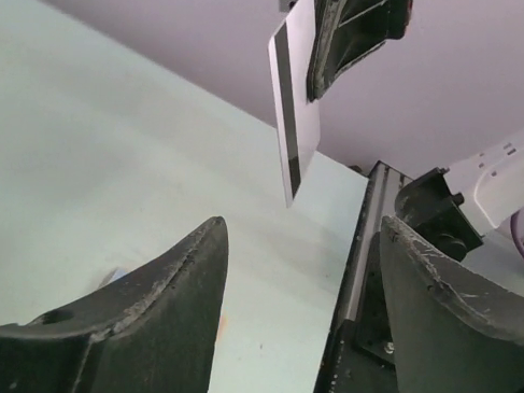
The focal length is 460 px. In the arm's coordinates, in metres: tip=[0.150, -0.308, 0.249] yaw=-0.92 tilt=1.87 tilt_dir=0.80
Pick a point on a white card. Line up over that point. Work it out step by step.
White card: at (291, 44)
Spot straight below the gripper: below the image
Offset right in the image ≈ -0.022 m
Offset up in the image ≈ 0.062 m
Image right, in the arm's axes = (cos(yaw), sin(yaw)) = (cos(-0.92), sin(-0.92)) = (0.606, -0.796)
Image up, in the arm's axes = (-sin(yaw), cos(yaw)) = (0.796, 0.606)
Move = offset right × image right + offset up × image up = -0.022 × (0.606, -0.796) + 0.062 × (0.796, 0.606) = (0.036, 0.055) m
Goal = tip + move = (0.150, -0.308) + (0.036, 0.055) = (0.186, -0.253) m
Length of the move = √(0.036² + 0.055²) = 0.066 m
Lined up already (within 0.02 m)? 0.066 ≥ 0.02, so no
